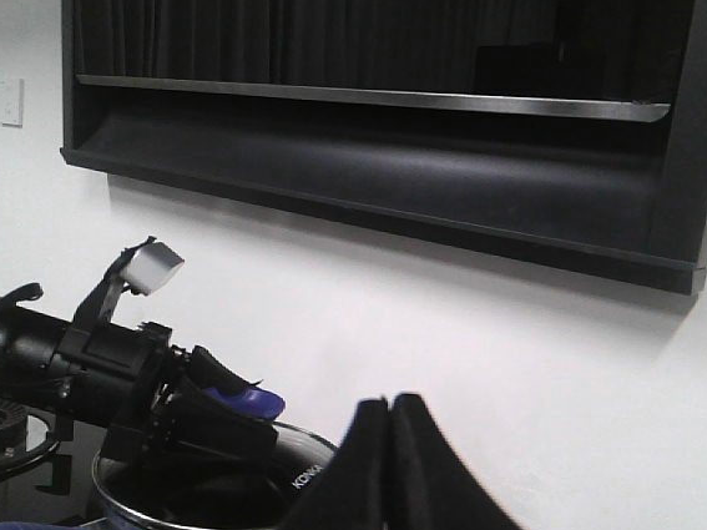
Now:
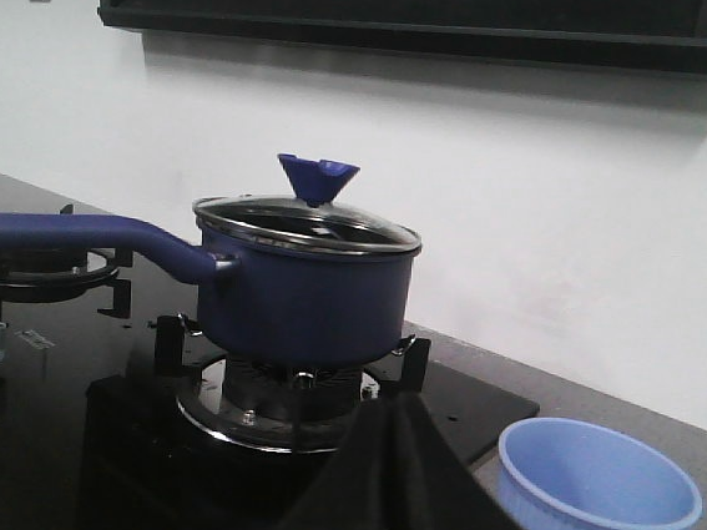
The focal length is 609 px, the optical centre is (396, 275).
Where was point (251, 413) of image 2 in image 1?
out of view
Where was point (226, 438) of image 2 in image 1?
out of view
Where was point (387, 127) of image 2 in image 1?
[345, 289]
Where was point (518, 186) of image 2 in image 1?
[478, 365]
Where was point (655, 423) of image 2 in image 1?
out of view
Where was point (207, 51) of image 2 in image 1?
[170, 193]
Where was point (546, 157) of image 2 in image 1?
[506, 339]
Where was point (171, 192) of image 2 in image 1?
hidden
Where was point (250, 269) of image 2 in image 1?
out of view
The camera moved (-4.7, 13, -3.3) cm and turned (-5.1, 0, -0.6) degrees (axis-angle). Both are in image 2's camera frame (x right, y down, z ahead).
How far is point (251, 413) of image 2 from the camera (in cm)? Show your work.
In image 1: out of view, so can't triangulate
Depth ≈ 43.8 cm
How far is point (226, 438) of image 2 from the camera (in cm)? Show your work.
In image 1: out of view, so can't triangulate
Depth ≈ 41.6 cm
